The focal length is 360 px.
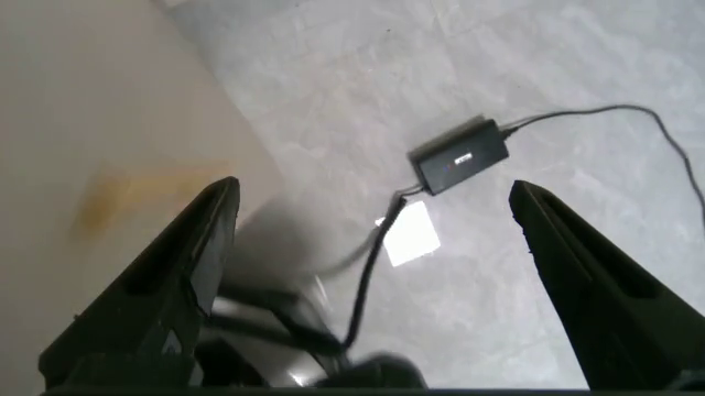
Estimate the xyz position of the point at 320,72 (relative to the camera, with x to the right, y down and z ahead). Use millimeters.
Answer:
(-69, -274, 792)

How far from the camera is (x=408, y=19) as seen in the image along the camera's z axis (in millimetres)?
793

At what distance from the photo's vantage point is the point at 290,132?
802 mm

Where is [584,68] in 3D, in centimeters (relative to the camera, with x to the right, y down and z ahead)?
(56.9, -31.2, 87.4)

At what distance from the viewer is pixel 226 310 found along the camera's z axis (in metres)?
0.61

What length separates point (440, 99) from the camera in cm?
83.6

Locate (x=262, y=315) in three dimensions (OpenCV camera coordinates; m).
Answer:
(-0.157, 0.211, 0.637)

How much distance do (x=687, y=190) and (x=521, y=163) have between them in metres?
0.50

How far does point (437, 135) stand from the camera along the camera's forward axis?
2.781ft

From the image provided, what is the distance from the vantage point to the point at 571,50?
0.86 m

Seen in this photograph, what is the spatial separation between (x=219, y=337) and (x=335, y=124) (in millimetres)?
488

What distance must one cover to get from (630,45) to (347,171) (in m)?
0.77

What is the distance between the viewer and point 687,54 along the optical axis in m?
0.90

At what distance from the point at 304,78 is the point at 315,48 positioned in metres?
0.07

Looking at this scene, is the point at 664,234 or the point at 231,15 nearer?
the point at 231,15

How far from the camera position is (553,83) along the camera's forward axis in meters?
0.87

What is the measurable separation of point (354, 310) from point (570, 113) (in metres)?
0.72

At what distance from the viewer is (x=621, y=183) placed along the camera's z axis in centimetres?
93.5

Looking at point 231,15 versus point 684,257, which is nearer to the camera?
point 231,15

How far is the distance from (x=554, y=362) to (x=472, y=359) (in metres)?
0.25
